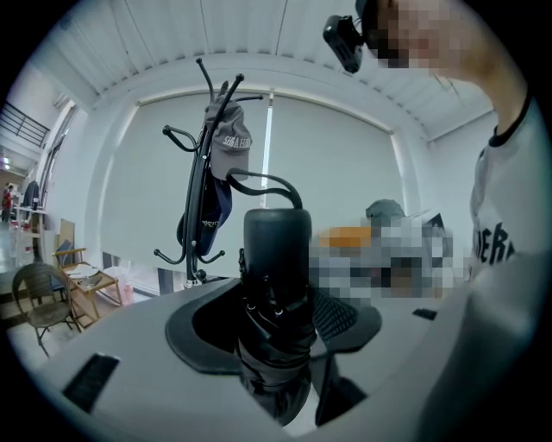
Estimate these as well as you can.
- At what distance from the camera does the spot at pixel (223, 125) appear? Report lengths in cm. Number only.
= 29.0
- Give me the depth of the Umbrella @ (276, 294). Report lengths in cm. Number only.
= 7.7
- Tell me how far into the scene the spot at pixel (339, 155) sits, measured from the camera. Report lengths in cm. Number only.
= 113.1
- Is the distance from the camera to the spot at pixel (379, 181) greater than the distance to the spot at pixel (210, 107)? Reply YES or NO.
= YES
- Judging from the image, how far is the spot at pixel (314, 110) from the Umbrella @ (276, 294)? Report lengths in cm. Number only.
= 167.7
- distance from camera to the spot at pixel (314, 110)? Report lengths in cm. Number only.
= 115.0
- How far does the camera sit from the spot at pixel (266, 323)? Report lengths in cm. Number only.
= 7.5
